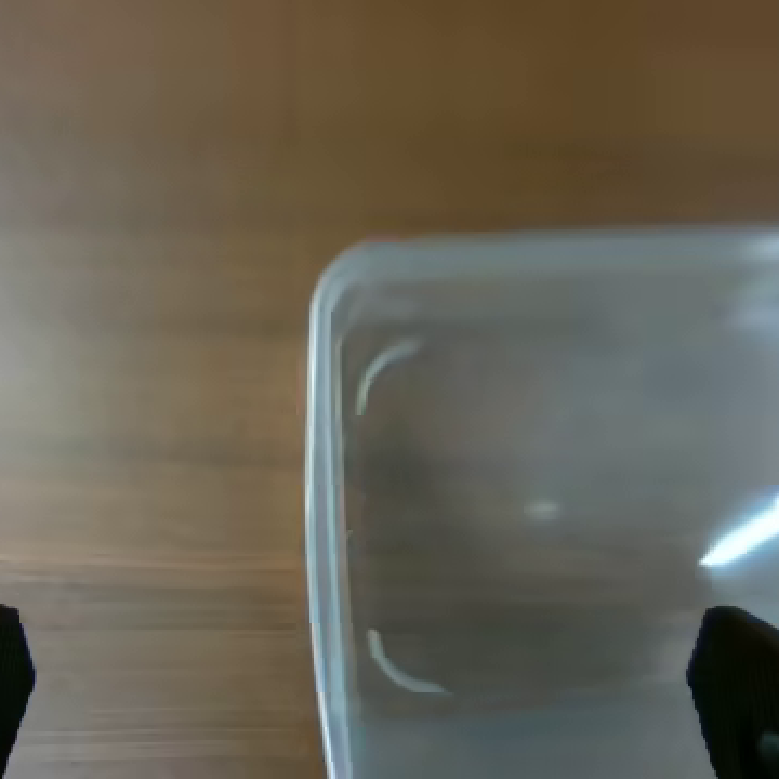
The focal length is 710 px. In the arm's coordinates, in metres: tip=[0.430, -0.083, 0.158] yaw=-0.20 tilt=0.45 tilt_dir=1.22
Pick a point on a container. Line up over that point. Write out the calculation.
Container: at (656, 423)
Spot straight below the gripper: (331, 475)
Error right in the picture ≈ 0.131 m
Error up in the picture ≈ 0.022 m
Picture right, in the arm's axes = (cos(yaw), sin(yaw)) = (cos(-0.20), sin(-0.20)) = (0.980, -0.199)
Picture up, in the arm's axes = (-sin(yaw), cos(yaw)) = (0.199, 0.980)
Move = error right × picture right + error up × picture up = 0.131 × (0.980, -0.199) + 0.022 × (0.199, 0.980) = (0.133, -0.005) m
Goal = tip + move = (0.430, -0.083) + (0.133, -0.005) = (0.563, -0.088) m
Distance to move = √(0.133² + (-0.005)²) = 0.133 m
Lined up to begin with (within 0.02 m)? 0.133 ≥ 0.02, so no
